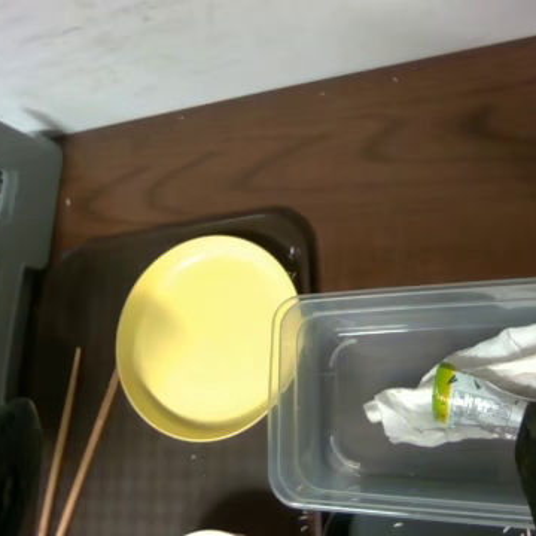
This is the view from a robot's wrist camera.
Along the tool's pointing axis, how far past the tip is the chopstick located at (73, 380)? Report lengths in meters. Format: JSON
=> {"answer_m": 0.322}
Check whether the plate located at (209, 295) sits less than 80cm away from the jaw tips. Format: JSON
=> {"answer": true}
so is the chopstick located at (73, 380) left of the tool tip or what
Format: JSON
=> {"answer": true}
